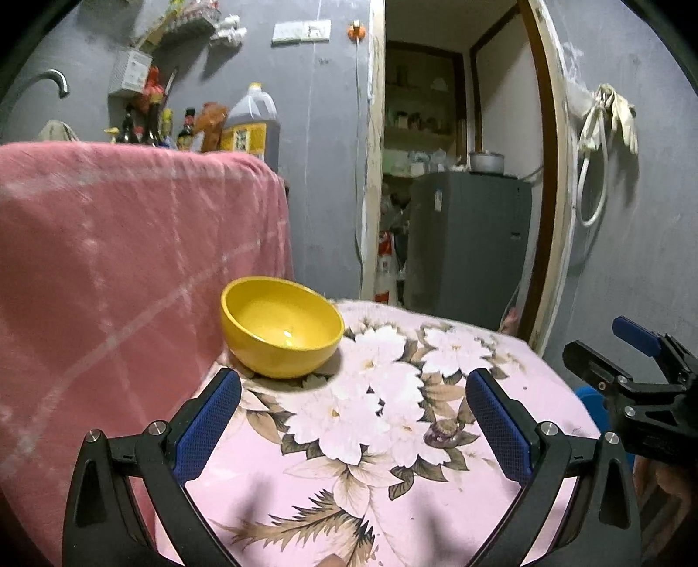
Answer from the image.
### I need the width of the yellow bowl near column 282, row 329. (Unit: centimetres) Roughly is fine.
12 cm

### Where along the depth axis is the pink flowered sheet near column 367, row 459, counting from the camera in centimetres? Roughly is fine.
19 cm or so.

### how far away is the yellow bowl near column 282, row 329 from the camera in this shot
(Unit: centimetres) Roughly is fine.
About 34 cm from the camera.

